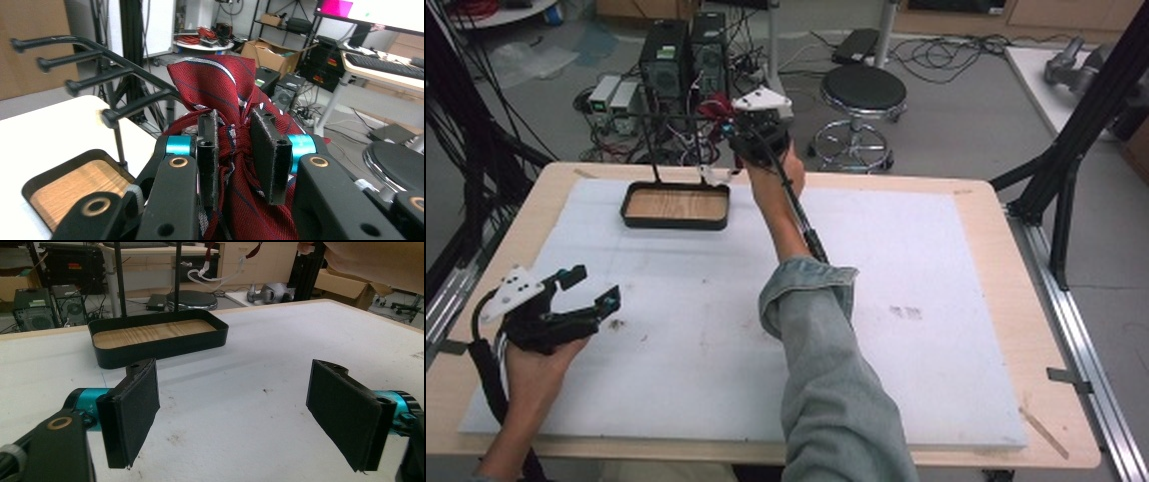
Query: depth from camera for the wooden tray at 64,191
(Unit: cm)
Result: About 27.3 centimetres
Query: Which is further off, the surface at 245,72 or the surface at 54,224?
Result: The surface at 54,224
Query: How far apart are the wooden tray at 64,191 and the surface at 312,63 in real space, point to point, in cm?
Result: About 263.3 centimetres
Query: Is the surface at 263,113 nearer to the camera than the surface at 407,101, or the other way round?
Result: The surface at 263,113
Query: What's the distance to the surface at 264,63 from the camera position, in cm?
Result: About 232.5 centimetres
